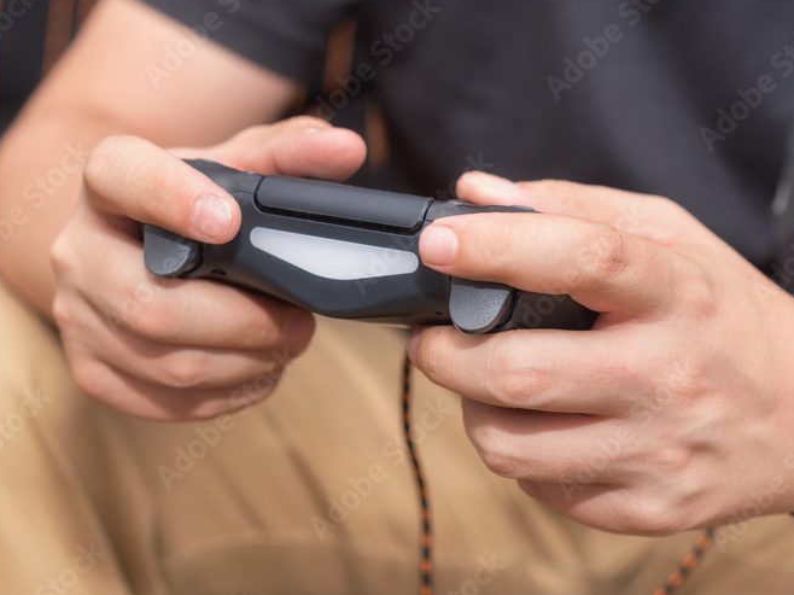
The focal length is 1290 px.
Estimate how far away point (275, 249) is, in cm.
43.1
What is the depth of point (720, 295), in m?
0.421
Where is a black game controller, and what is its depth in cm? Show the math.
Position in the image: (350, 257)
Edges: (144, 225), (593, 311)
Size in the image = √((593 − 144)² + (311 − 225)²) = 457 px
True size ≈ 15.0 cm
Distance = focal length × true size ÷ size in the image = 1290 × 15.0 ÷ 457 = 42.3 cm
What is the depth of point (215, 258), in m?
0.446
